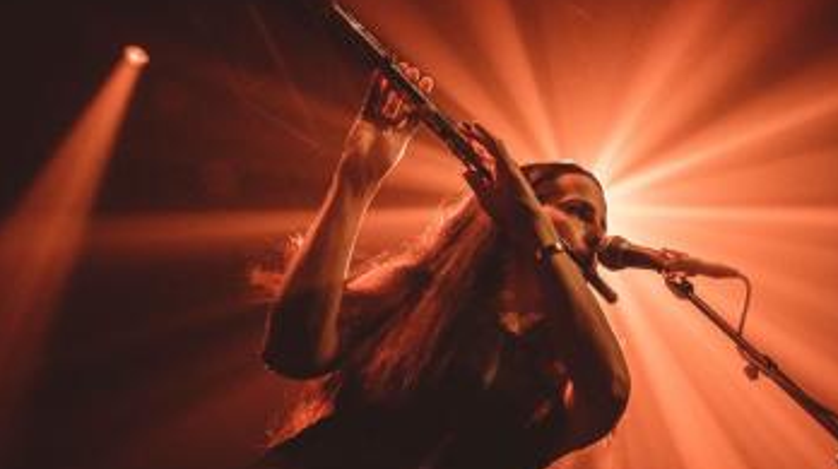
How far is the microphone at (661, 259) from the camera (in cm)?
212.9
